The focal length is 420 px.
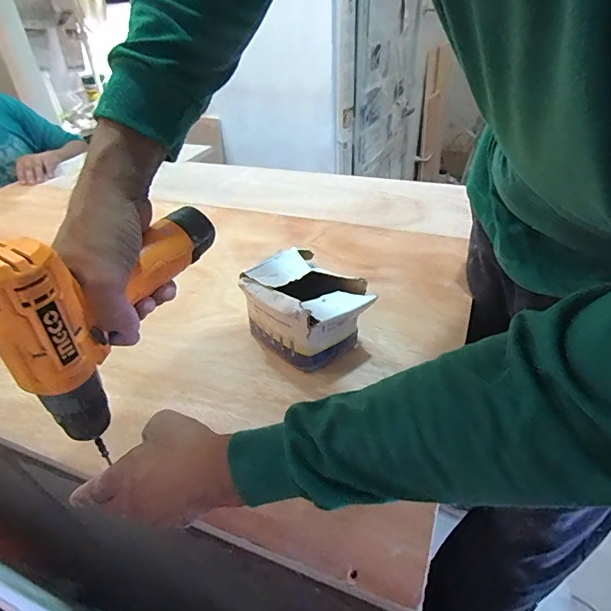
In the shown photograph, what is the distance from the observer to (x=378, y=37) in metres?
1.713

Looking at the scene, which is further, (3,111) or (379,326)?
(3,111)

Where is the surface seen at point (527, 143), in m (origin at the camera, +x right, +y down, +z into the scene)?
(0.162, -0.118, 0.310)

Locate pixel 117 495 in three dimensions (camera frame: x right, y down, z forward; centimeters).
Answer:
(-16.3, 16.5, 36.7)

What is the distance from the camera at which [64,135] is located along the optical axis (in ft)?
4.636

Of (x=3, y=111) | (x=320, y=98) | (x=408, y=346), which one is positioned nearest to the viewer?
(x=408, y=346)

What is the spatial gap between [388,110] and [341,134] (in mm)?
479

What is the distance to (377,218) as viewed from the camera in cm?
86.2

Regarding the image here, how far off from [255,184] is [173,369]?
2.053ft

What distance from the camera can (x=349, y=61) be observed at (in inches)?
63.33

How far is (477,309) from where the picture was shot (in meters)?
0.626

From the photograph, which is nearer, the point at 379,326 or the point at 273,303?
the point at 273,303

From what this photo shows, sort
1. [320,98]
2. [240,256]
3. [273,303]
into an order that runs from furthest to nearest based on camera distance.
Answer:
[320,98] → [240,256] → [273,303]

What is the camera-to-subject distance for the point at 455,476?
0.865 feet

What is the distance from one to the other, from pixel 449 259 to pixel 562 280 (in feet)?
0.872

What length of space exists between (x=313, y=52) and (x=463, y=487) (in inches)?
63.25

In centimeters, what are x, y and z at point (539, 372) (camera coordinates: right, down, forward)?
(14.6, 4.2, 26.5)

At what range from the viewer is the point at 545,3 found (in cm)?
20.9

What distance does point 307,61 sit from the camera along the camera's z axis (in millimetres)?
1514

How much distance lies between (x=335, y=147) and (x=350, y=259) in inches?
46.35

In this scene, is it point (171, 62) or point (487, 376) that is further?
point (171, 62)

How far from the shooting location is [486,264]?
0.587m

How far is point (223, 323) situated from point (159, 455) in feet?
0.972
